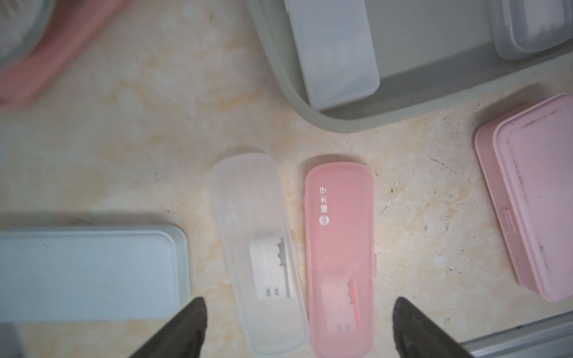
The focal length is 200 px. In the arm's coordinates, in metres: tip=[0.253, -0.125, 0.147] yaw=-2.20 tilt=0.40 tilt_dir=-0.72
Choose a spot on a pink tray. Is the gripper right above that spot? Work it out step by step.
Pink tray: pixel (80, 18)
Spot straight below the gripper: (287, 225)
Gap right in the image ≈ -0.200 m
Gap up in the image ≈ 0.196 m
Image right, in the arm's axes = (cos(yaw), sin(yaw)) = (cos(-2.20), sin(-2.20)) = (-0.589, -0.808)
Image up, in the arm's axes = (-sin(yaw), cos(yaw)) = (0.808, -0.589)
Move = gap right × image right + gap up × image up = -0.200 × (-0.589, -0.808) + 0.196 × (0.808, -0.589) = (0.276, 0.046) m
Goal = tip + move = (0.253, -0.125) + (0.276, 0.046) = (0.529, -0.079) m
Distance to move = √(0.276² + 0.046²) = 0.280 m
Lined up (within 0.02 m)? 0.280 ≥ 0.02, so no
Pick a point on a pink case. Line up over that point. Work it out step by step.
Pink case: pixel (339, 187)
Spot straight below the gripper: (287, 225)
Gap right in the image ≈ 0.055 m
Gap up in the image ≈ 0.041 m
Image right, in the arm's axes = (cos(yaw), sin(yaw)) = (cos(-2.20), sin(-2.20)) = (-0.589, -0.808)
Image up, in the arm's axes = (-sin(yaw), cos(yaw)) = (0.808, -0.589)
Move = gap right × image right + gap up × image up = 0.055 × (-0.589, -0.808) + 0.041 × (0.808, -0.589) = (0.001, -0.069) m
Goal = tip + move = (0.253, -0.125) + (0.001, -0.069) = (0.254, -0.194) m
Distance to move = √(0.001² + (-0.069)²) = 0.069 m
Lined up before the move (within 0.02 m)? 0.069 ≥ 0.02, so no
